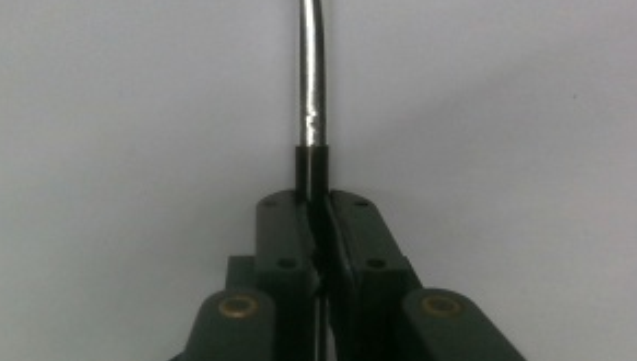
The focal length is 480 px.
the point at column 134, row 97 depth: 10.0 cm
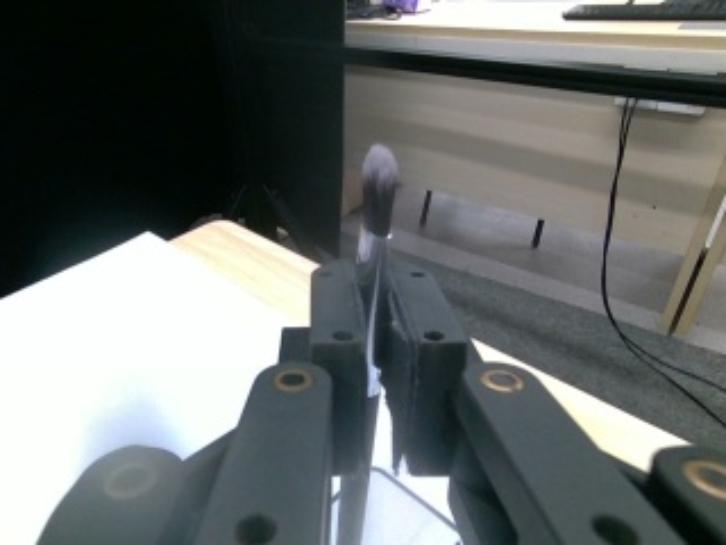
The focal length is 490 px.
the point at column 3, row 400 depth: 36.1 cm
